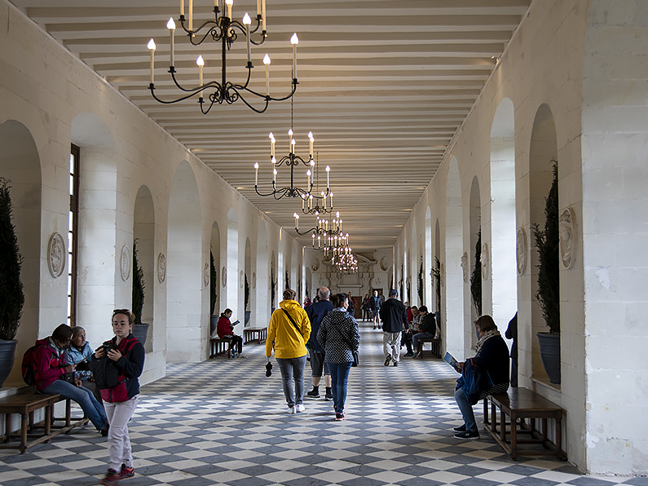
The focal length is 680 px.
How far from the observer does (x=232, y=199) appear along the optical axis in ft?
56.3

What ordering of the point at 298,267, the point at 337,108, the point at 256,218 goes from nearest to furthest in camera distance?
the point at 337,108 < the point at 256,218 < the point at 298,267

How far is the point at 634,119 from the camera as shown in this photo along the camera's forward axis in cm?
503

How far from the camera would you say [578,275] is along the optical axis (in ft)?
16.8

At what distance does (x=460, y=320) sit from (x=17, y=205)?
8.00 m

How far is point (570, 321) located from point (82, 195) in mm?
6637

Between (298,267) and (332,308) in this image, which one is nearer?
(332,308)

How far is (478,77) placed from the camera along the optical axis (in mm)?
8637

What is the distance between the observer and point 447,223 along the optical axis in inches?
536

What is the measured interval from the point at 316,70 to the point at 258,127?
2979 millimetres

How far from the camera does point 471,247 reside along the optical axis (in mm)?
10792

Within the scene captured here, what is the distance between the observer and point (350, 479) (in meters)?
4.85

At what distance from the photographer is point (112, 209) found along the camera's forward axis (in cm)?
928

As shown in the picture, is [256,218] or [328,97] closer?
[328,97]

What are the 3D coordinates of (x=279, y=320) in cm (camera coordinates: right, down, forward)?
(-49, 87, 773)

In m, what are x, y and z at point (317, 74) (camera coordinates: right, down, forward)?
(-0.07, -2.05, 8.39)

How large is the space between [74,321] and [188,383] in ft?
7.24

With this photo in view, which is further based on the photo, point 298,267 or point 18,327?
point 298,267

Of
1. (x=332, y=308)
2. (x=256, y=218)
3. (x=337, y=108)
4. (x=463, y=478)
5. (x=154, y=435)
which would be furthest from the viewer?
(x=256, y=218)

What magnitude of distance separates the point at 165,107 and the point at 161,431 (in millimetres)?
5146

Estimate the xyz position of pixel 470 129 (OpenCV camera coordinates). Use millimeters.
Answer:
(2223, -1716, 10333)

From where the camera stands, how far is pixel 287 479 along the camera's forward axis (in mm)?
4900

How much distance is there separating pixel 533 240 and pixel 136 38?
4.69 metres
